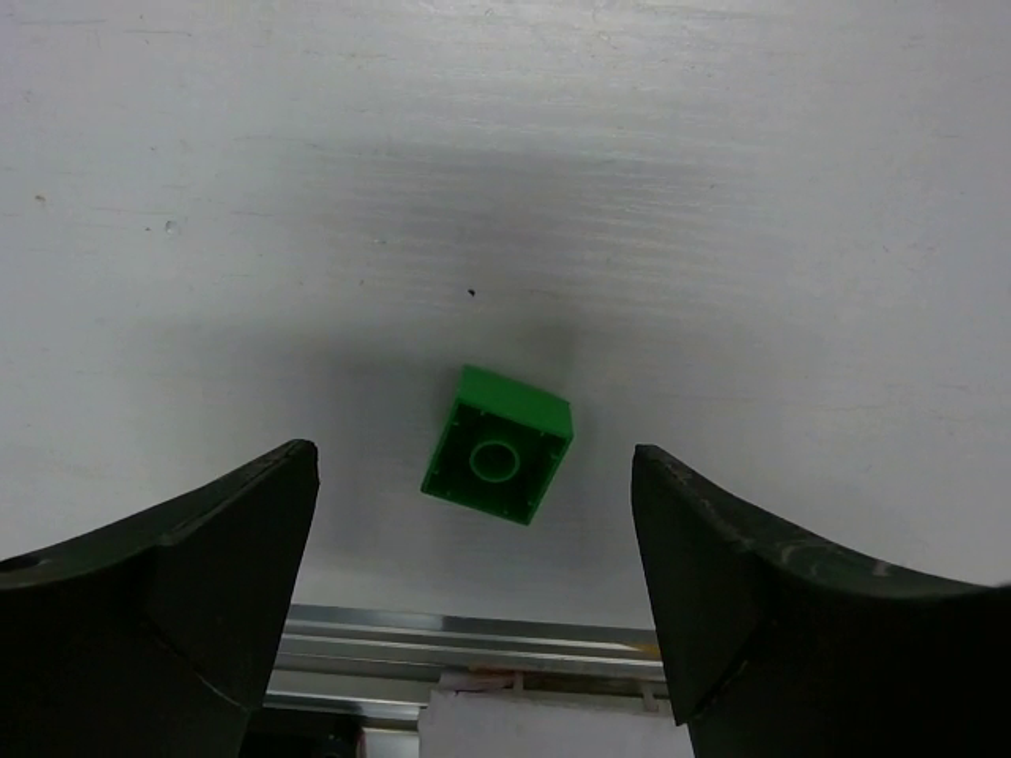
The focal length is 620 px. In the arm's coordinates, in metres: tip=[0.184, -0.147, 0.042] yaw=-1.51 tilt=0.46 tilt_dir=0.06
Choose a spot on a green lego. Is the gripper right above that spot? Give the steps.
Green lego: pixel (507, 435)
Spot straight below the gripper: (473, 427)
Offset right in the picture ≈ 0.009 m
Offset up in the picture ≈ -0.002 m
Picture right, in the arm's axes = (cos(yaw), sin(yaw)) = (cos(-1.51), sin(-1.51)) = (0.061, -0.998)
Picture up, in the arm's axes = (-sin(yaw), cos(yaw)) = (0.998, 0.061)
Move = offset right × picture right + offset up × picture up = 0.009 × (0.061, -0.998) + (-0.002) × (0.998, 0.061) = (-0.001, -0.009) m
Target = tip + move = (0.184, -0.147) + (-0.001, -0.009) = (0.183, -0.156) m
Distance to move = √((-0.001)² + (-0.009)²) = 0.009 m
Lined up (within 0.02 m)? 0.009 < 0.02, so yes
